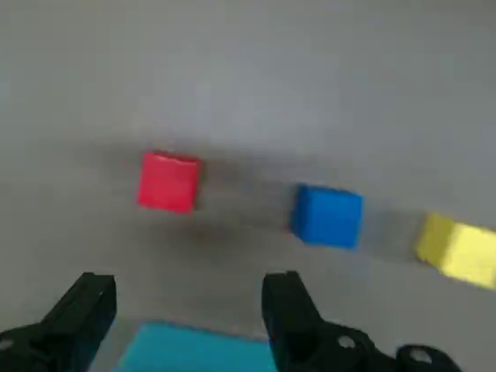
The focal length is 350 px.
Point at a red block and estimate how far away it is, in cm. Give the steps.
Pixel: (169, 183)
Endpoints: (164, 209), (174, 154)
Apparent size = √((174 - 164)² + (209 - 154)²) = 56 px
Physical size ≈ 5.2 cm
Depth = focal length · physical size / apparent size = 350 · 5.2 / 56 = 32.5 cm
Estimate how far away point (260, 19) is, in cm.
33.9
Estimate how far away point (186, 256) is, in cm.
37.3
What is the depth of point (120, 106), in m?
0.355
